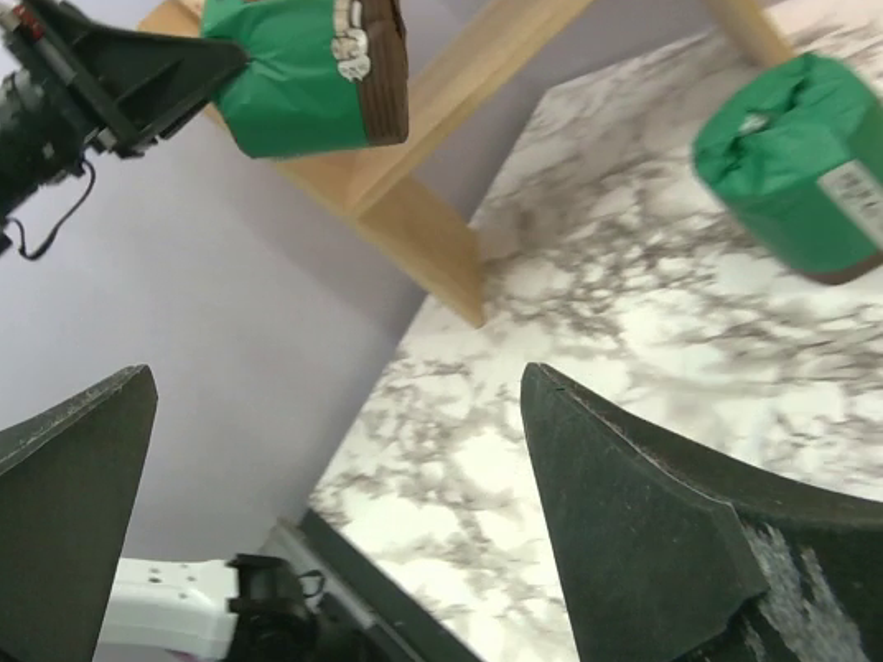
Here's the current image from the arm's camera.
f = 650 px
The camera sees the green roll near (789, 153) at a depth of 384 millimeters.
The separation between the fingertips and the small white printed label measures 384 millimeters.
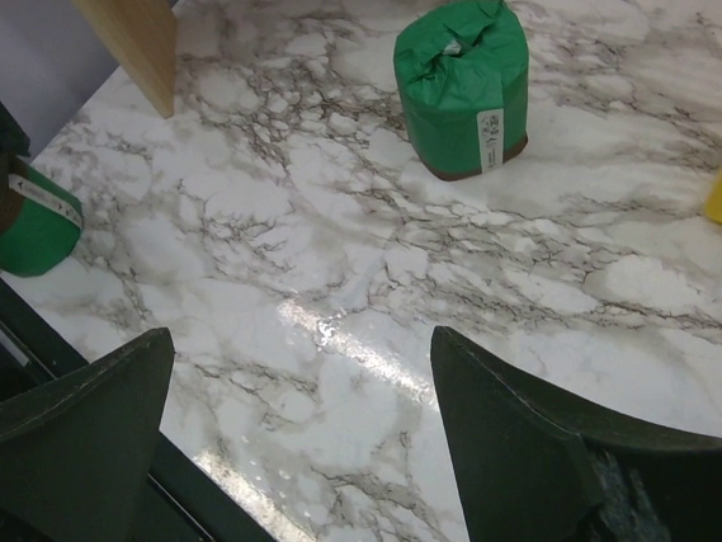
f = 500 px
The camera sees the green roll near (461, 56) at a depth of 388 millimeters.
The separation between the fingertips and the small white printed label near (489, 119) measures 313 millimeters.
